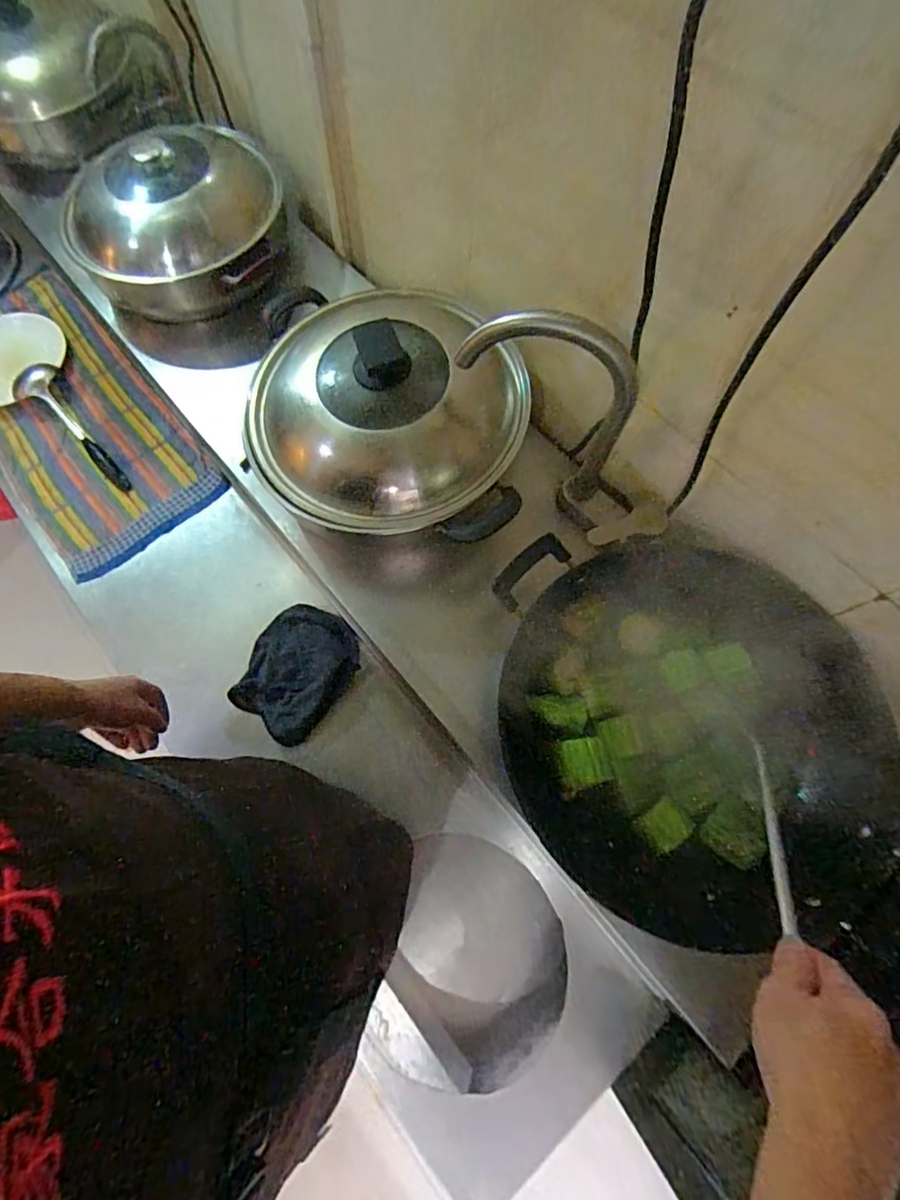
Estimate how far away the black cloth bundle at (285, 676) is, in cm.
82.6
